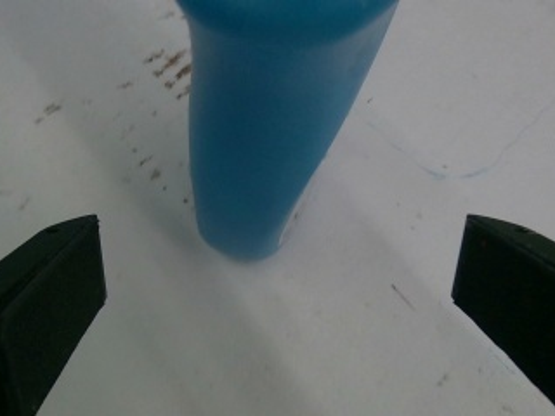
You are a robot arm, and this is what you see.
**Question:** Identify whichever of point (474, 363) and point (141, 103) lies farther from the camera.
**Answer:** point (141, 103)

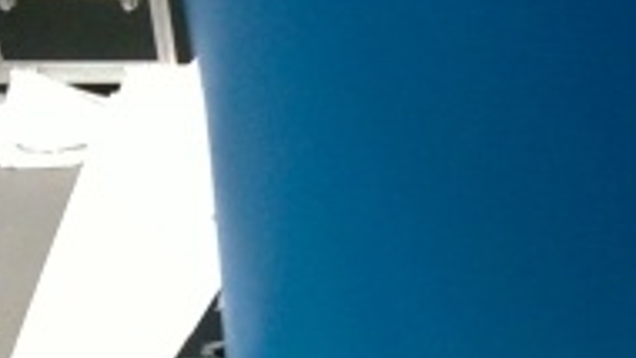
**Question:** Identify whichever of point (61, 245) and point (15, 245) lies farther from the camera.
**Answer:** point (15, 245)

